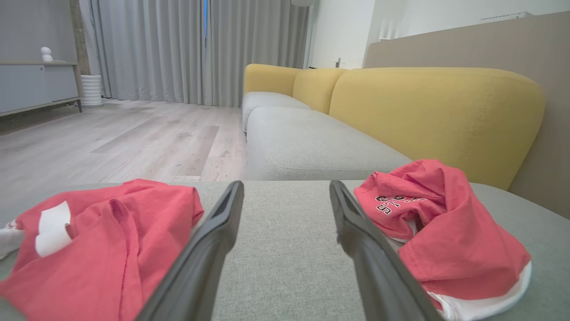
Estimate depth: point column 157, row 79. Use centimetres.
311.4
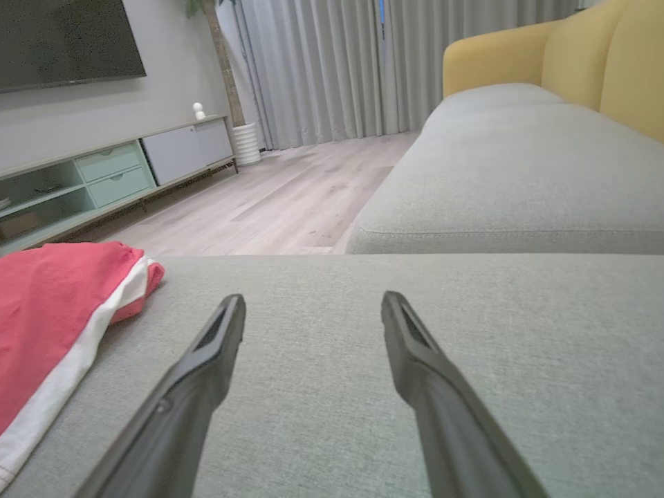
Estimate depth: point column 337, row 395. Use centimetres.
19.8
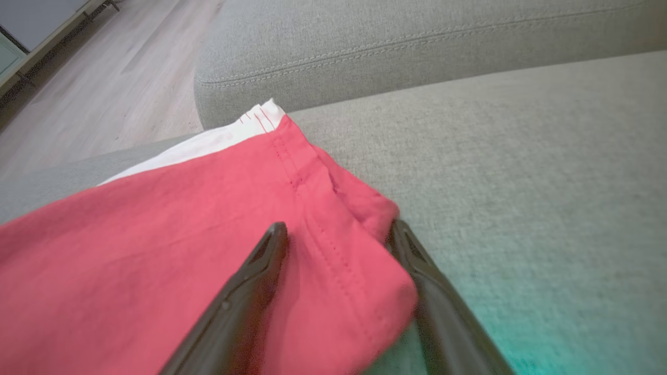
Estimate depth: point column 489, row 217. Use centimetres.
9.5
